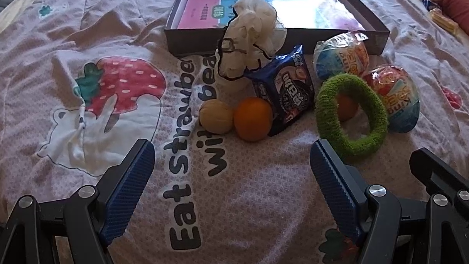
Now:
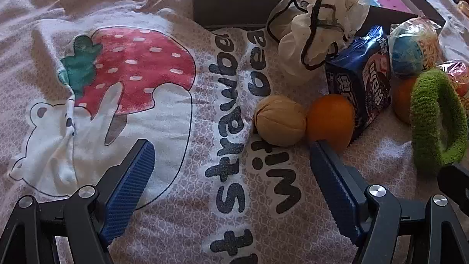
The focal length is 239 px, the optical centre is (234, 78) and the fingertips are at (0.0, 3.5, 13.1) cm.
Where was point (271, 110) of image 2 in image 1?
[205, 108]
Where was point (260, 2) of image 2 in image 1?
[214, 36]
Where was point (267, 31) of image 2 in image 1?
[217, 56]
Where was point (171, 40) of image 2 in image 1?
[150, 66]
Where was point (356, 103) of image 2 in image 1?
[272, 103]
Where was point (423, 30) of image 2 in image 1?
[346, 43]
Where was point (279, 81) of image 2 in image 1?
[223, 91]
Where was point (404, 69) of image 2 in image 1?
[327, 76]
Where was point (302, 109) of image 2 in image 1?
[230, 107]
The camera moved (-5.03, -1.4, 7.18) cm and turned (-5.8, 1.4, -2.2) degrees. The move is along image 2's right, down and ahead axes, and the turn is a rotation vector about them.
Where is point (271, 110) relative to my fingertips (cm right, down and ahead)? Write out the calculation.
In image 1: (205, 108)
Lens distortion: small
Without the rotation = (205, 108) rotated by (5.8, -1.4, 2.2) degrees = (199, 82)
Disparity in x = 199 − 271 = -72 px
Pixels from centre = 199 − 234 = -35 px
Depth = (focal length × move right − pixels from centre × move ahead) ÷ disparity = (239 × (-5.03) − (-35) × 7.18) ÷ (-72) = (-1202.17 − (-251.3)) ÷ (-72) = -950.87 ÷ (-72) = 13.2 cm
Right of the camera = (x − centre x) × depth ÷ focal length = (271 − 234) × 13.2 ÷ 239 = 2.0 cm
Down from the camera = (y − centre y) × depth ÷ focal length = (110 − 78) × 13.2 ÷ 239 = 1.8 cm
From the fingertips = (right, down, depth) − fingertips = (2.0, 1.8, 13.2) − (0.0, 3.5, 13.1) = (2.0, -1.7, 0.1) cm
Would the fingertips close on that exact spot? maybe
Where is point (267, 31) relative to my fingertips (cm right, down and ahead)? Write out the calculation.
In image 1: (217, 56)
Lens distortion: small
Without the rotation = (217, 56) rotated by (5.8, -1.4, 2.2) degrees = (212, 30)
Disparity in x = 212 − 267 = -55 px
Pixels from centre = 212 − 234 = -22 px
Depth = (focal length × move right − pixels from centre × move ahead) ÷ disparity = (239 × (-5.03) − (-22) × 7.18) ÷ (-55) = (-1202.17 − (-157.96)) ÷ (-55) = -1044.21 ÷ (-55) = 19.0 cm
Right of the camera = (x − centre x) × depth ÷ focal length = (267 − 234) × 19.0 ÷ 239 = 2.6 cm
Down from the camera = (y − centre y) × depth ÷ focal length = (31 − 78) × 19.0 ÷ 239 = -3.7 cm
From the fingertips = (right, down, depth) − fingertips = (2.6, -3.7, 19.0) − (0.0, 3.5, 13.1) = (2.6, -7.2, 5.9) cm
Would the fingertips close on that exact spot? no
